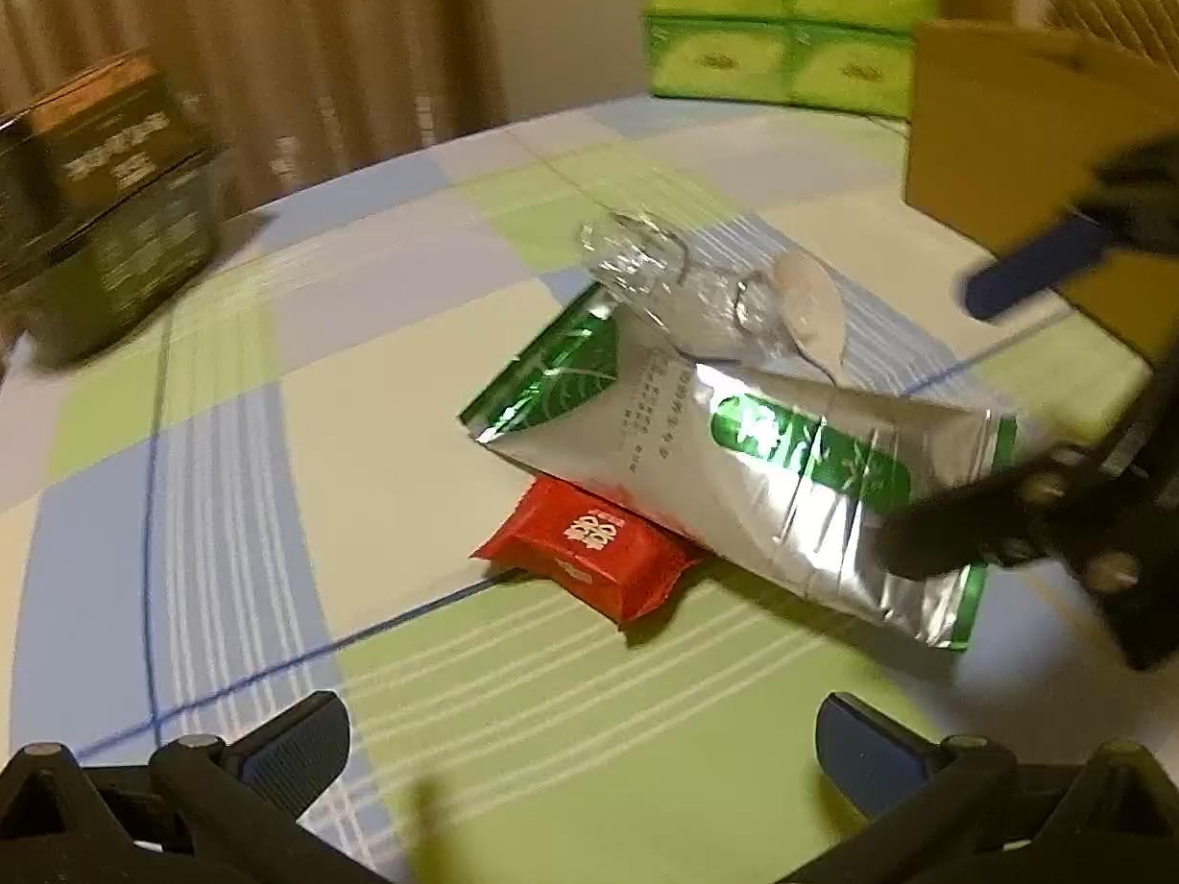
A puck slides from the foil pouch at (781, 474) horizontally toward the left border of the image. Will it go over the image's central vertical line? -> Yes.
If the robot visits the foil pouch at (781, 474) first and then the red packet at (600, 552), which way does it travel between them, right or left? -> Left.
